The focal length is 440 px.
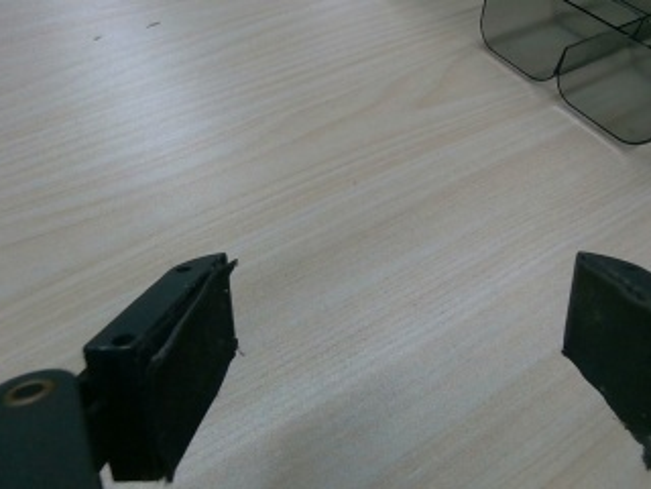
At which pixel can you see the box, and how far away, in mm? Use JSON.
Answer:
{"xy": [615, 62], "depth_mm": 195}

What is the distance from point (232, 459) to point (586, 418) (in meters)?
0.113

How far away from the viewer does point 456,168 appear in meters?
0.203

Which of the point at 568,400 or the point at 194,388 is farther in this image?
the point at 568,400

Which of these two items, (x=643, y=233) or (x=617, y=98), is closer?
(x=643, y=233)

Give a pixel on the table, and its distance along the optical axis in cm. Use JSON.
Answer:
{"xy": [243, 153], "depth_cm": 21.0}

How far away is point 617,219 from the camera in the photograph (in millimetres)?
183

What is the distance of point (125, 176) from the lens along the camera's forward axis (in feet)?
0.667

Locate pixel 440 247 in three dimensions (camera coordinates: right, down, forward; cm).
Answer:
(4.7, 0.1, 17.7)

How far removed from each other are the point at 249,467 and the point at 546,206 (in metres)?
0.156

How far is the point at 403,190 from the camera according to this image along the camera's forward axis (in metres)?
0.195

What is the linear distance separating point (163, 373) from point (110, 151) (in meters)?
0.173

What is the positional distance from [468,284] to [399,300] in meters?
0.028

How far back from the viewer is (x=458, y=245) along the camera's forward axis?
0.177 m

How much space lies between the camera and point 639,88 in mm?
192

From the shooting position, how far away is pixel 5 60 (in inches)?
10.06

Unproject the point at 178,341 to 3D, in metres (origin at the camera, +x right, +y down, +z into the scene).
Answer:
(-0.023, 0.016, 0.073)

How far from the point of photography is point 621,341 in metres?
0.075

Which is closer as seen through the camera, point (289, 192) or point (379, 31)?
point (289, 192)
